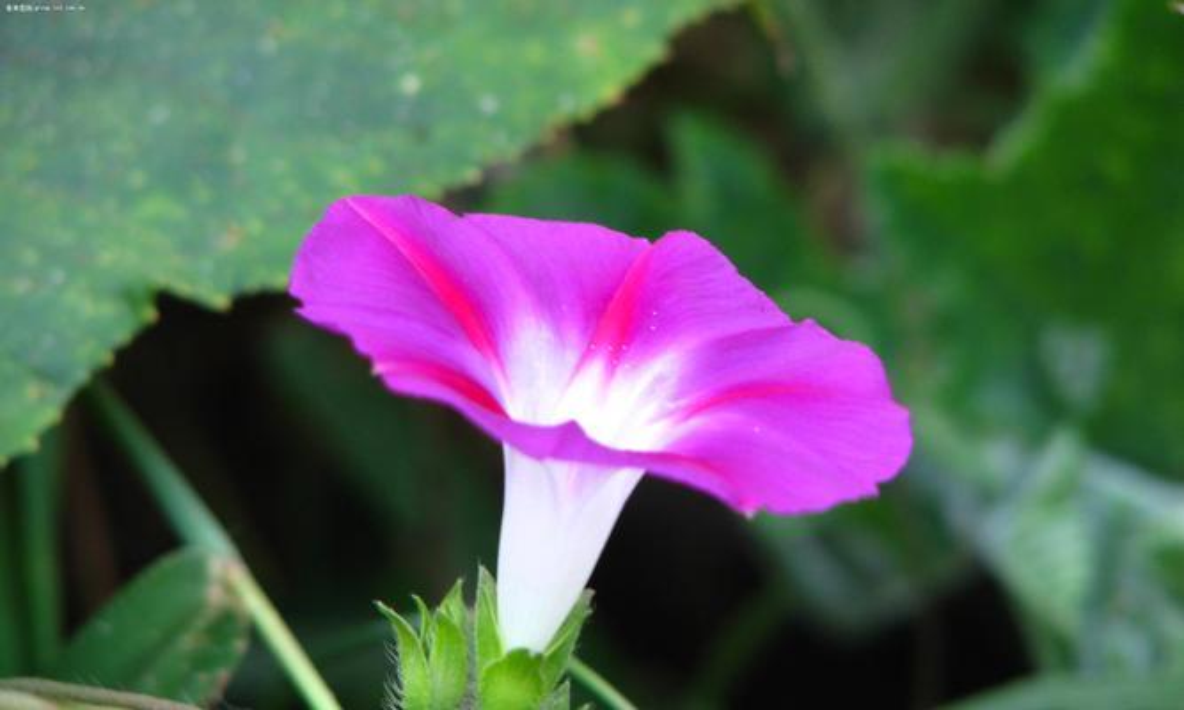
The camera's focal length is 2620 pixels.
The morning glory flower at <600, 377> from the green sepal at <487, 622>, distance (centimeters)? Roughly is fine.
3cm

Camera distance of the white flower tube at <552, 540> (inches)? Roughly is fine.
10in

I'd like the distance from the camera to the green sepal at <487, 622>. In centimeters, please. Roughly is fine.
26cm

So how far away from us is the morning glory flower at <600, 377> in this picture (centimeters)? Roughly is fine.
27cm

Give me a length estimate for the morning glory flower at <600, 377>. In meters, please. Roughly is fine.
0.06m

